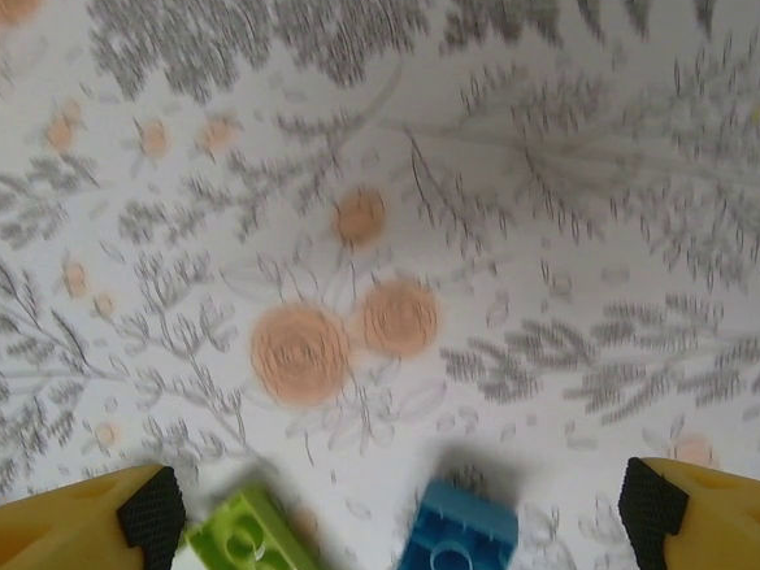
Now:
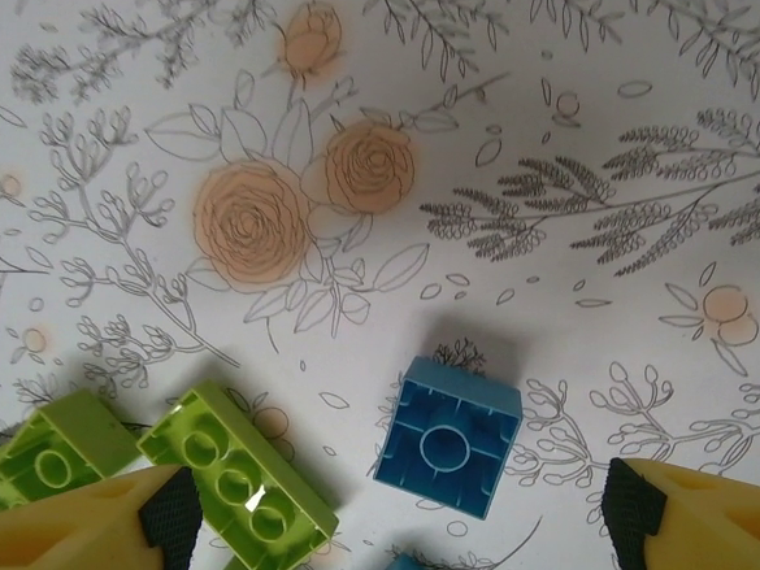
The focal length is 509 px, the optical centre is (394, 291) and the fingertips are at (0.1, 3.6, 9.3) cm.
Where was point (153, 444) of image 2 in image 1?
[200, 539]
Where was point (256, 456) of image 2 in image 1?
[286, 554]
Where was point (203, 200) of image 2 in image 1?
[261, 332]
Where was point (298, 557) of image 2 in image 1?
out of view
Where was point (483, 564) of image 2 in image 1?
out of view
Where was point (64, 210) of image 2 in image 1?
[146, 330]
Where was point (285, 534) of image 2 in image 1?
out of view
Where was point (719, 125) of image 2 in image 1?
[683, 309]
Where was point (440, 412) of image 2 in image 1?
[449, 533]
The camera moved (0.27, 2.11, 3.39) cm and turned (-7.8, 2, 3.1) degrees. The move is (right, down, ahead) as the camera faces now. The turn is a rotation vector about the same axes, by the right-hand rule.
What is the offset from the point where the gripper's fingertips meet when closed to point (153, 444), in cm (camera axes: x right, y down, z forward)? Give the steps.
Same point in image 1: (200, 539)
Lens distortion: small
Without the rotation = (200, 539) rotated by (7.8, -2, -3.1) degrees = (202, 471)
Disparity in x = 202 - 153 = 49 px
Pixels from centre = 202 - 394 = -192 px
Depth = (focal length * move right - pixels from centre * move ahead) / disparity = (509 * 0.27 - (-192) * 3.39) / 49 = (137.43 - (-650.88)) / 49 = 788.31 / 49 = 16.1 cm
Right of the camera = (x - centre x) * depth / focal length = (153 - 394) * 16.1 / 509 = -7.6 cm
Down from the camera = (y - centre y) * depth / focal length = (444 - 291) * 16.1 / 509 = 4.8 cm
From the fingertips = (right, down, depth) - fingertips = (-7.6, 4.8, 16.1) - (0.1, 3.6, 9.3) = (-7.7, 1.2, 6.8) cm
Between the fingers? no
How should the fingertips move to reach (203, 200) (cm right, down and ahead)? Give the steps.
Same point in image 1: (261, 332)
Lens distortion: small
Without the rotation = (261, 332) rotated by (7.8, -2, -3.1) degrees = (243, 270)
Disparity in y = 270 - 200 = 70 px
Pixels from centre = 270 - 291 = -21 px
Depth = (focal length * move down - pixels from centre * move ahead) / disparity = (509 * 2.11 - (-21) * 3.39) / 70 = (1073.99 - (-71.19)) / 70 = 1145.18 / 70 = 16.4 cm
Right of the camera = (x - centre x) * depth / focal length = (203 - 394) * 16.4 / 509 = -6.2 cm
Down from the camera = (y - centre y) * depth / focal length = (200 - 291) * 16.4 / 509 = -2.9 cm
From the fingertips = (right, down, depth) - fingertips = (-6.2, -2.9, 16.4) - (0.1, 3.6, 9.3) = (-6.3, -6.5, 7.1) cm
Between the fingers? no
